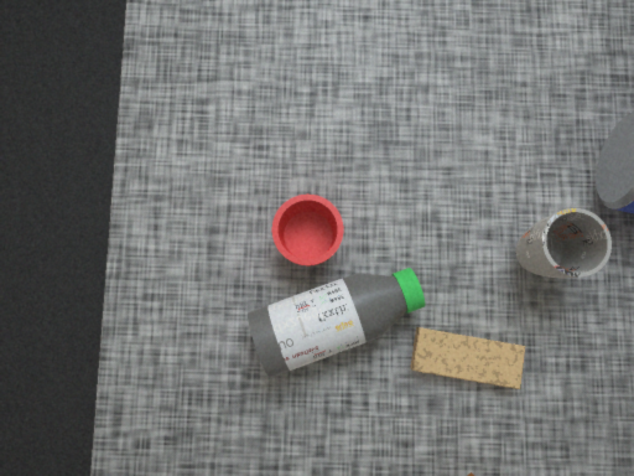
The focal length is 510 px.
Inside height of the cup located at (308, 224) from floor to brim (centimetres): 3 centimeters
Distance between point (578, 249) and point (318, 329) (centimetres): 20 centimeters
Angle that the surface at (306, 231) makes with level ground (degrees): 0 deg
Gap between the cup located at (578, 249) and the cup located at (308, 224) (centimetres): 13 centimeters
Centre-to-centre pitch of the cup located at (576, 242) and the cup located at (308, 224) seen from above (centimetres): 18 centimeters
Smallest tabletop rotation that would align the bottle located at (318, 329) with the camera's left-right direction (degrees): 20 deg
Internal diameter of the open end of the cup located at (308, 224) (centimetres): 4 centimeters
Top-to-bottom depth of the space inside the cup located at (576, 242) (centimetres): 5 centimeters
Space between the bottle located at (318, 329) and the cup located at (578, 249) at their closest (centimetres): 8 centimeters
